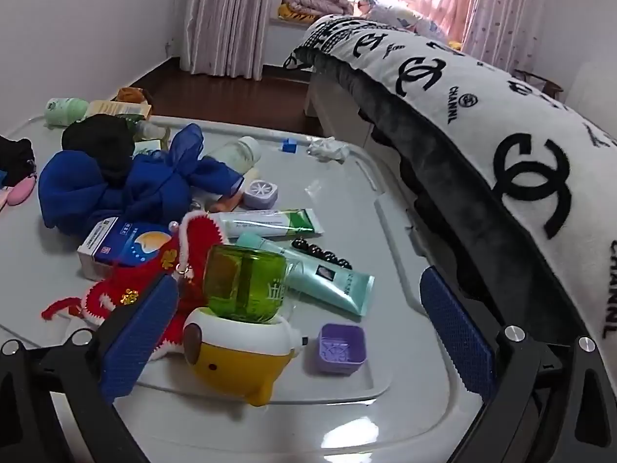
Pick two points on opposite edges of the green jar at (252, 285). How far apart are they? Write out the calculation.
Physical size ≈ 4.4 cm
Endpoints: (203, 275), (284, 293)
Size in the image = √((284 - 203)² + (293 - 275)²) = 83 px
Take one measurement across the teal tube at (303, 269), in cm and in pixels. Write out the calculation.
Physical size ≈ 3.0 cm
Endpoints: (296, 290), (308, 255)
Size in the image = √((308 - 296)² + (290 - 255)²) = 37 px
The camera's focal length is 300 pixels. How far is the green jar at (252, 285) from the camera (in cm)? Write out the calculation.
Distance from the camera = focal length × physical size / size in the image = 300 × 4.4 / 83 = 15.9 cm
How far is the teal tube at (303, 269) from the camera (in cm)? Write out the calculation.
Distance from the camera = focal length × physical size / size in the image = 300 × 3.0 / 37 = 24.3 cm
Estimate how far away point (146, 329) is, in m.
0.078
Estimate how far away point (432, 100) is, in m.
0.363
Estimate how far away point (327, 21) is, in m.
1.065
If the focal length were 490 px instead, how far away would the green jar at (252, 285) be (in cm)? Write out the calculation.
Distance from the camera = focal length × physical size / size in the image = 490 × 4.4 / 83 = 26.0 cm
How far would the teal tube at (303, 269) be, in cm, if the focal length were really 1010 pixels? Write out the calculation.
Distance from the camera = focal length × physical size / size in the image = 1010 × 3.0 / 37 = 81.9 cm
